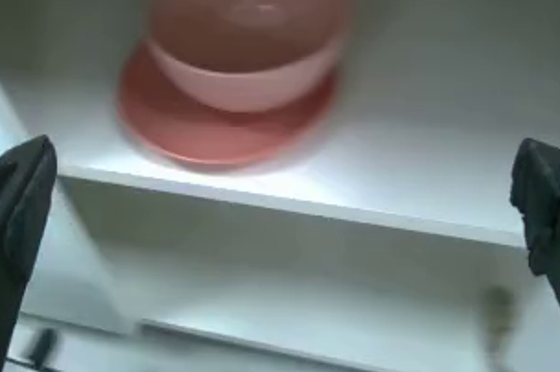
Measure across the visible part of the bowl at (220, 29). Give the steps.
Actual size ≈ 13.4 cm
Edges: (150, 29), (347, 29)
Apparent size = 347 - 150 = 197 px
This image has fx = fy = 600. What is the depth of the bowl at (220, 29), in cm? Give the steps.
Depth = focal length * actual size / apparent size = 600 * 13.4 / 197 = 40.8 cm
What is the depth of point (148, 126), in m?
0.426
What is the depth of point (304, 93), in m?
0.402
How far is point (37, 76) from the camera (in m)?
0.480
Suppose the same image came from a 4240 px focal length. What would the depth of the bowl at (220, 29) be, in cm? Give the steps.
Depth = focal length * actual size / apparent size = 4240 * 13.4 / 197 = 288.4 cm
